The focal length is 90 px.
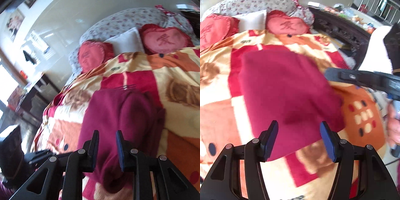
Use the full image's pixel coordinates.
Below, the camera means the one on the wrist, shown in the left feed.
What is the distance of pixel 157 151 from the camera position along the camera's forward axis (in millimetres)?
153

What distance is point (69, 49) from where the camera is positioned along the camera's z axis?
1246 mm

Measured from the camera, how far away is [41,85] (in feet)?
5.202

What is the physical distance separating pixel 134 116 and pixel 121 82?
25.9cm

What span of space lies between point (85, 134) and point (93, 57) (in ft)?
2.056

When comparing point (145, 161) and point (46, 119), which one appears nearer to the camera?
point (145, 161)

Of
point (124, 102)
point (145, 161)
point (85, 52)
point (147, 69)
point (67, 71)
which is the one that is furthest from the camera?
point (67, 71)

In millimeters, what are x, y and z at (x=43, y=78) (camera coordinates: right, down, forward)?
(-1108, -444, 1615)

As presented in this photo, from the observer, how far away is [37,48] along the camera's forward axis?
4.067 ft

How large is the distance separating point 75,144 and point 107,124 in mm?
197

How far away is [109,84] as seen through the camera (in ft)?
1.462

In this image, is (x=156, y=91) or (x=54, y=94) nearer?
(x=156, y=91)

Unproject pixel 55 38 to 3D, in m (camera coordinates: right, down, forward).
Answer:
(-0.674, -0.948, 1.105)

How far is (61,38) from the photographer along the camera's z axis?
1109 mm

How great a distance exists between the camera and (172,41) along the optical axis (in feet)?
1.350

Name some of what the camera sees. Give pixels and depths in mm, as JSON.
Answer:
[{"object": "garment", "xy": [112, 110], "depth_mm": 202}, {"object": "dark cabinet", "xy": [28, 100], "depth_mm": 1320}]

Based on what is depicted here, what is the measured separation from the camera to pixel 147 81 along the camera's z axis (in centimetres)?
31.8

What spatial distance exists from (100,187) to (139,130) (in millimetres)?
187
